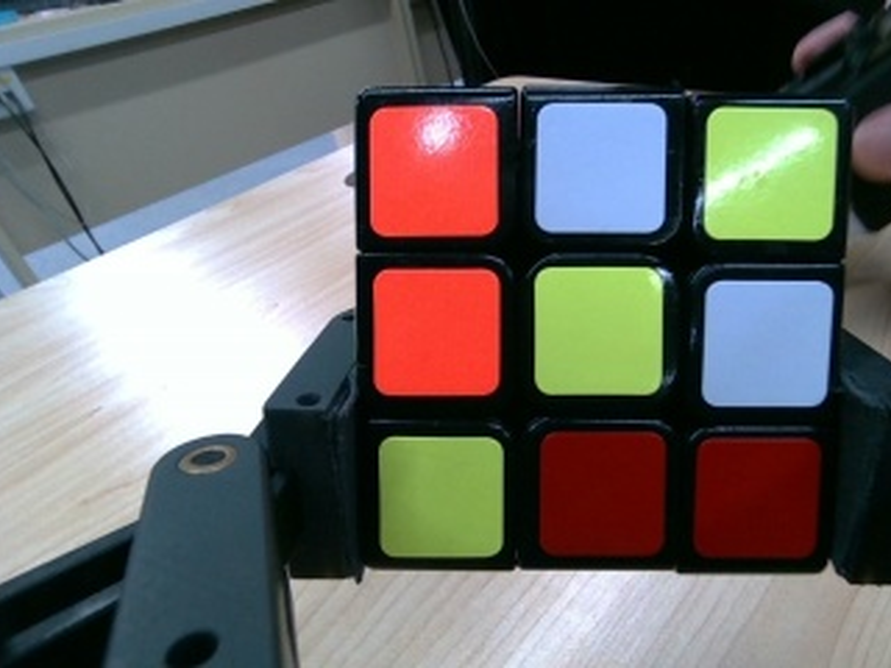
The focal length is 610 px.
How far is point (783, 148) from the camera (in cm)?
7.3
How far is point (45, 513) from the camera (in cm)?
23.1
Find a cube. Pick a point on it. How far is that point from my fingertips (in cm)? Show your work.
Where the fingertips would meet: at (563, 374), depth ≈ 11.4 cm
Cube: at (600, 327), depth ≈ 7.7 cm
Forward = object depth − fingertip depth = 7.7 − 11.4 = -3.7 cm
Right of the fingertips ≈ 0.2 cm
Down from the fingertips ≈ -0.8 cm
Distance = √(forward² + right² + down²) = √((-3.7)² + 0.2² + (-0.8)²) = 3.8 cm
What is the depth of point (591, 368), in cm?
7.8
